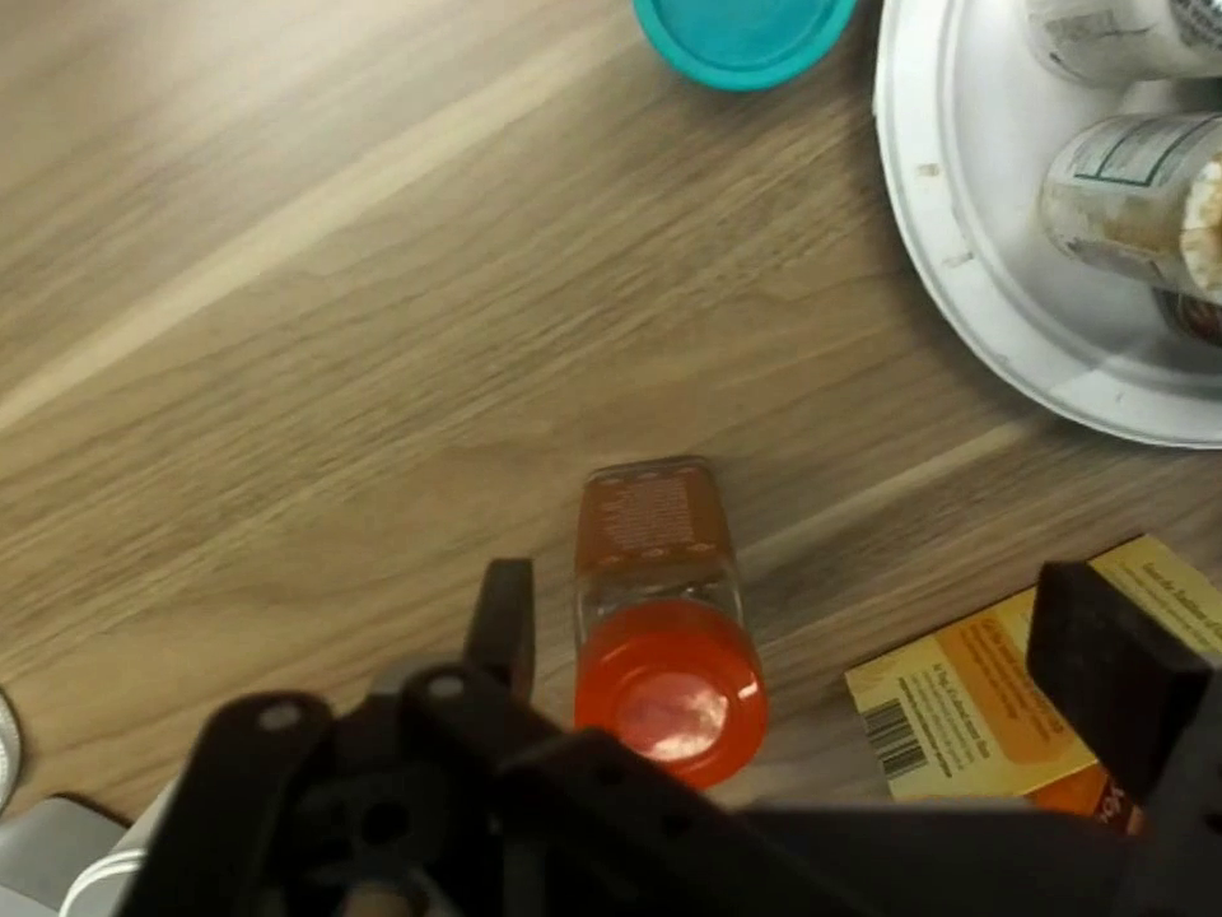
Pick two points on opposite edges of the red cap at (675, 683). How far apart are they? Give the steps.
Physical size ≈ 4.4 cm
Opposite edges: (588, 638), (765, 729)
Apparent size = √((765 − 588)² + (729 − 638)²) = 199 px
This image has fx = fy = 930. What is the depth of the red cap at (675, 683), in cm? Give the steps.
Distance = focal length × physical size / apparent size = 930 × 4.4 / 199 = 20.6 cm
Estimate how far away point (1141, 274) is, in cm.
22.7
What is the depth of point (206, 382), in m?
0.294
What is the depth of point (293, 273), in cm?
28.1
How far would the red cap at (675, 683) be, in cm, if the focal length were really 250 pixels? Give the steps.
Distance = focal length × physical size / apparent size = 250 × 4.4 / 199 = 5.5 cm
